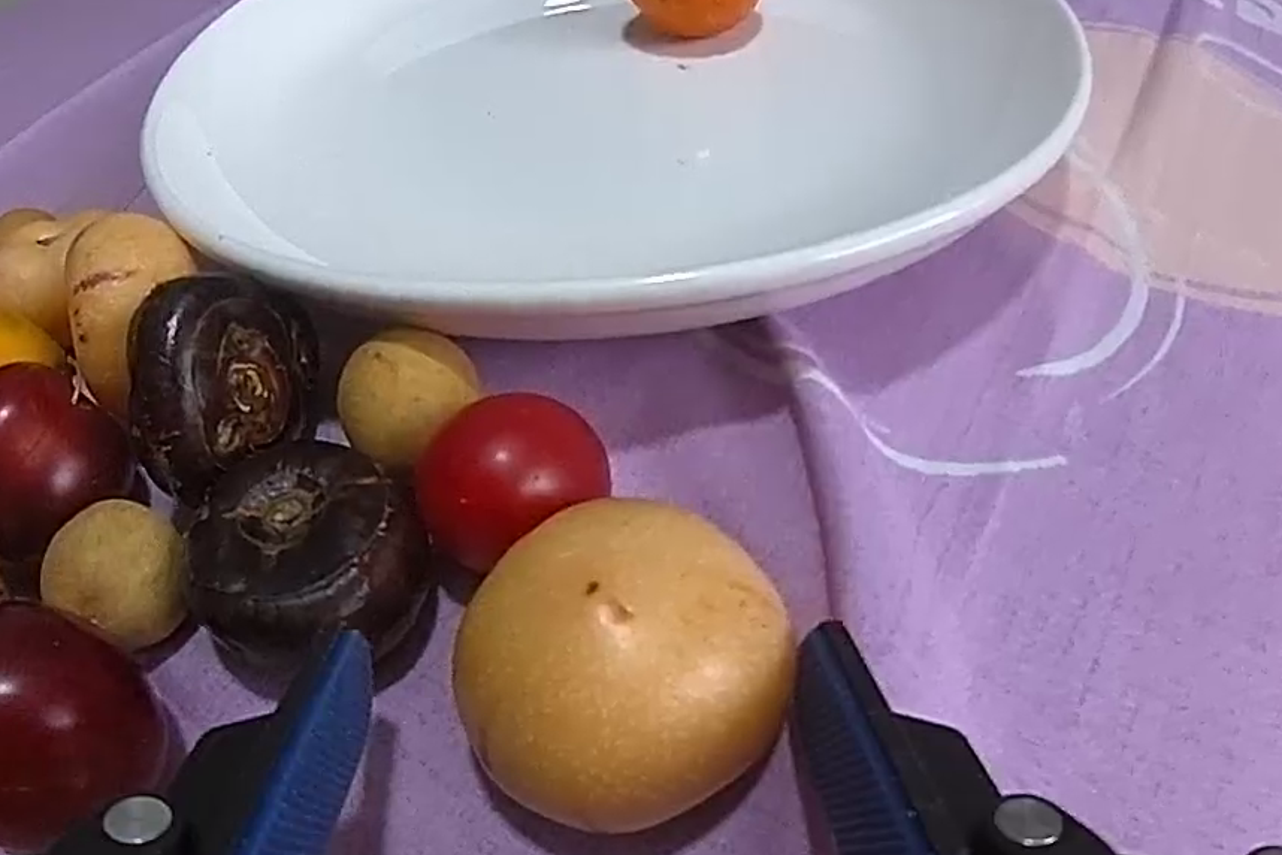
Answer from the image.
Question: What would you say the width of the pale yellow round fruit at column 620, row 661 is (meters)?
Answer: 0.045 m

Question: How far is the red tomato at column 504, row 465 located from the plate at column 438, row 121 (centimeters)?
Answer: 15.0 cm

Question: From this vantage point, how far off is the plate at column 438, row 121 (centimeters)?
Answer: 25.5 cm

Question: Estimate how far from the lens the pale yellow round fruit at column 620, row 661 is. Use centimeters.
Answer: 10.9 cm

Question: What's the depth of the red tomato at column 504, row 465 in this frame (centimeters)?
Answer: 14.1 cm

